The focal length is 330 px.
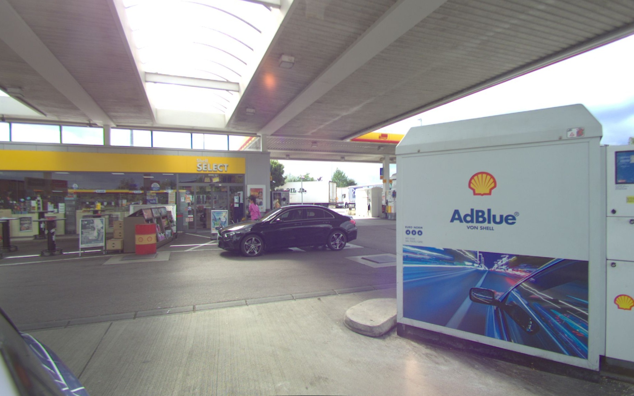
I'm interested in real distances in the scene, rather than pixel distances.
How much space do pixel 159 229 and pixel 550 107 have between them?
39.8 feet

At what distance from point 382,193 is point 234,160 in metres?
14.6

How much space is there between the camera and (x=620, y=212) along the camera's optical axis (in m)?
2.64

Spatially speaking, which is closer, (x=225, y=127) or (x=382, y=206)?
(x=225, y=127)

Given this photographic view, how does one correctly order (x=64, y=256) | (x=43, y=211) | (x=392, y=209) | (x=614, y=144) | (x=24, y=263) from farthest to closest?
1. (x=392, y=209)
2. (x=43, y=211)
3. (x=64, y=256)
4. (x=24, y=263)
5. (x=614, y=144)

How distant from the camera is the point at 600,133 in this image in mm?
2638

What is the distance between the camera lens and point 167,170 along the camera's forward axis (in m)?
15.6

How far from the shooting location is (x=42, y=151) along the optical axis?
45.5 ft

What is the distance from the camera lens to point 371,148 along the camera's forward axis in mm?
23153

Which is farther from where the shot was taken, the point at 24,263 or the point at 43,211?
the point at 43,211

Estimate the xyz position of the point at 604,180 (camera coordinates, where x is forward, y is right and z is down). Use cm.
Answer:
(262, 233, -13)

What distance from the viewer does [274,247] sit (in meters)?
9.73

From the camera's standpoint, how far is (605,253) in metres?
2.60

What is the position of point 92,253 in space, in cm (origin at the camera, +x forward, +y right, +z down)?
(1041, -693, 175)

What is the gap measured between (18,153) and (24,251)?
481 cm

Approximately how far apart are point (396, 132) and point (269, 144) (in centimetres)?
795

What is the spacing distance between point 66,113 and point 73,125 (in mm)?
1818

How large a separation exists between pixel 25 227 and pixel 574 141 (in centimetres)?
1796

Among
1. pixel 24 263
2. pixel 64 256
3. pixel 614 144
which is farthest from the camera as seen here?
pixel 64 256

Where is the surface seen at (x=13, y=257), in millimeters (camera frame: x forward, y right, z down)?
(10107, -9168, 1822)

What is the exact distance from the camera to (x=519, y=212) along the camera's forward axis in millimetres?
2976

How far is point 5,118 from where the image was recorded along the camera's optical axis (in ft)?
44.9

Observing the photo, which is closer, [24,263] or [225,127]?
[24,263]
